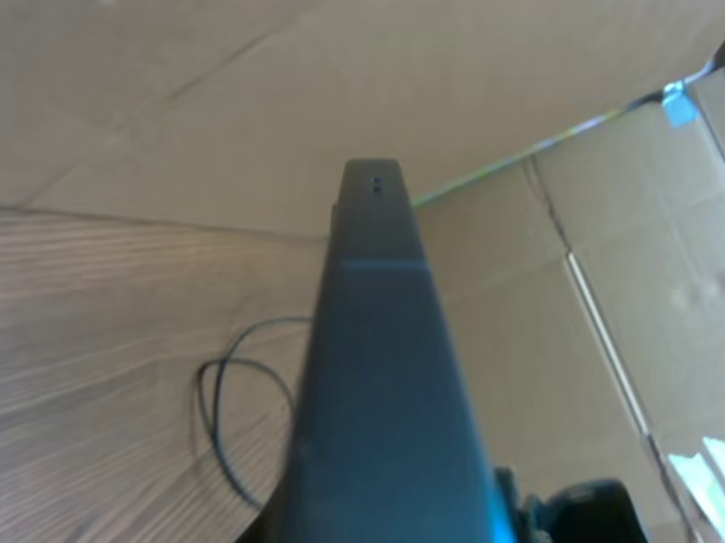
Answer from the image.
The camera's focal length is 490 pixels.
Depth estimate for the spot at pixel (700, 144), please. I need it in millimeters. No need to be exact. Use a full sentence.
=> Measured from the camera, the spot at pixel (700, 144) is 865 millimeters away.
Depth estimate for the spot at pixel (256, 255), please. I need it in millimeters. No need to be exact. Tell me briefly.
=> The depth of the spot at pixel (256, 255) is 744 millimeters.
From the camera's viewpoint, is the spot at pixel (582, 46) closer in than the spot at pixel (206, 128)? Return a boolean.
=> false
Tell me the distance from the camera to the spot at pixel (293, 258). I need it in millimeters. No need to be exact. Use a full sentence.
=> From the viewpoint of this photo, the spot at pixel (293, 258) is 851 millimeters away.
